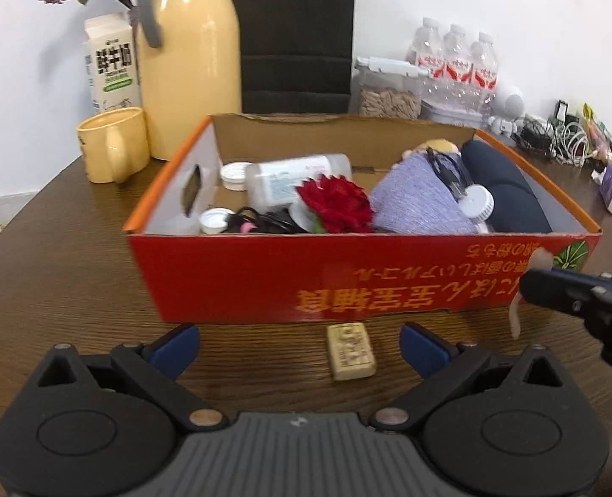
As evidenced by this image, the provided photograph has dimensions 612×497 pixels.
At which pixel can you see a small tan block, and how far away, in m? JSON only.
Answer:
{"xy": [351, 350], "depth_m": 0.164}

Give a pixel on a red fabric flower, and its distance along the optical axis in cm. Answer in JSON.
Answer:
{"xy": [336, 205], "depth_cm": 20.4}

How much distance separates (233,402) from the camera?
149 millimetres

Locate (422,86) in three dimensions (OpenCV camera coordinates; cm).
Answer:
(18.9, -26.0, 43.9)

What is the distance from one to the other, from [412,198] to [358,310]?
3.23 inches

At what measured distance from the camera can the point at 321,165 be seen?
0.25 m

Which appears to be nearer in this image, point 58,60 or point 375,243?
point 375,243

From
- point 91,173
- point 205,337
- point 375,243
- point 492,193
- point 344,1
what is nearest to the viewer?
point 375,243

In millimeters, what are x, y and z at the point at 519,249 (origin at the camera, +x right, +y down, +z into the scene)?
(131, 1, 163)

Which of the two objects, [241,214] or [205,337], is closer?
[205,337]

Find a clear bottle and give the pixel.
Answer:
(297, 179)

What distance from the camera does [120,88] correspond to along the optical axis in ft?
1.28

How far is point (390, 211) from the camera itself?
0.664 feet

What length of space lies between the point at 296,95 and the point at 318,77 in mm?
46

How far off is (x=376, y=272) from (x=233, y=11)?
385 millimetres

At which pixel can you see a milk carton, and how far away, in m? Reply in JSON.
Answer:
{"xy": [111, 64], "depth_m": 0.357}

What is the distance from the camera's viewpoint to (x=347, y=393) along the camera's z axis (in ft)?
0.51

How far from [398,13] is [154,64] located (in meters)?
0.46

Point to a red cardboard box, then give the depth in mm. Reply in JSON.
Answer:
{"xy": [344, 277], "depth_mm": 164}

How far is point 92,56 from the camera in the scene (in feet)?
1.08

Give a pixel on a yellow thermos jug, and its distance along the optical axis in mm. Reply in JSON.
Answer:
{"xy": [191, 61], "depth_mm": 312}

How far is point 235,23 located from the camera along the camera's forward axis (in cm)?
33.1

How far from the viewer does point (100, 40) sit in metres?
0.32
